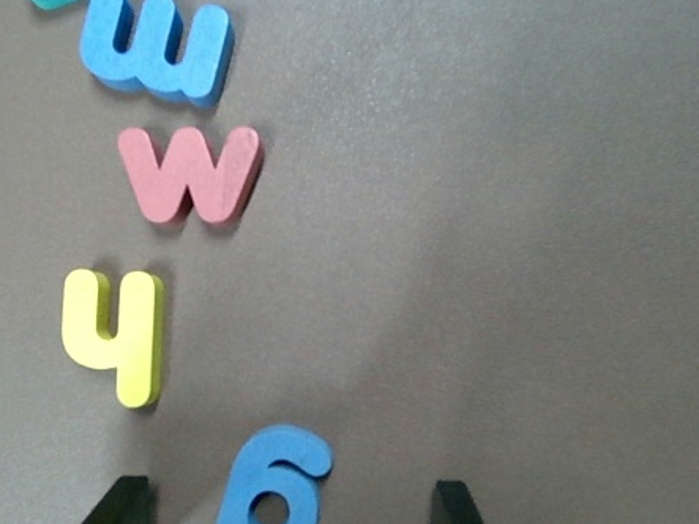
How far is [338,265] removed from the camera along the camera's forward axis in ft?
0.512

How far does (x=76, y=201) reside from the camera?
159 millimetres

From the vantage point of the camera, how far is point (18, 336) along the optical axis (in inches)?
6.17

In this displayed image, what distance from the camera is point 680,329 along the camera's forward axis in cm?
15.3

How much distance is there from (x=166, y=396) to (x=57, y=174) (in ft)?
0.214

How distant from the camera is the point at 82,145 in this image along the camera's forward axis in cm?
16.0

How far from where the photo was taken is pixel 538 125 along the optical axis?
0.517 ft

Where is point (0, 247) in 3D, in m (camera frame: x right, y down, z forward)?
(-0.092, -0.004, 0.159)

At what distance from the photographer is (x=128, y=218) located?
0.158 meters

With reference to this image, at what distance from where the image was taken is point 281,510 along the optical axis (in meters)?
0.151

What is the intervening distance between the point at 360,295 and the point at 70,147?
0.086 m

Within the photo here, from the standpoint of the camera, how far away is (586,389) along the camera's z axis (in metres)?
0.152

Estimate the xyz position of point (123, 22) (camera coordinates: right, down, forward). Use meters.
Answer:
(-0.058, -0.062, 0.158)

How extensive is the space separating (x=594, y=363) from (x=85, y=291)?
5.04 inches

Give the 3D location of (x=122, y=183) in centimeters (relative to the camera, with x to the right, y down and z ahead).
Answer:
(-6.0, -2.0, 15.9)

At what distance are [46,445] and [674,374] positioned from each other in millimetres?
161

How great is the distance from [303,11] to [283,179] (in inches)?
1.74

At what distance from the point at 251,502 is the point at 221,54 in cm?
11.2
